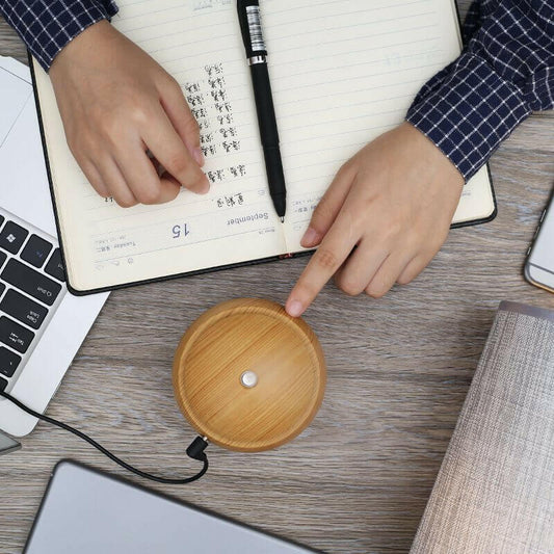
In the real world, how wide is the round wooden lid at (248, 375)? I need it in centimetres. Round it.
9 cm

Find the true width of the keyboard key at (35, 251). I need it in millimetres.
16 mm

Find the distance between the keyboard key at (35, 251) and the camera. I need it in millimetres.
612 mm

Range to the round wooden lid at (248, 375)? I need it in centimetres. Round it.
55 cm

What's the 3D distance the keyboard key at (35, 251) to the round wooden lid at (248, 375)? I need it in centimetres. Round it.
17 cm

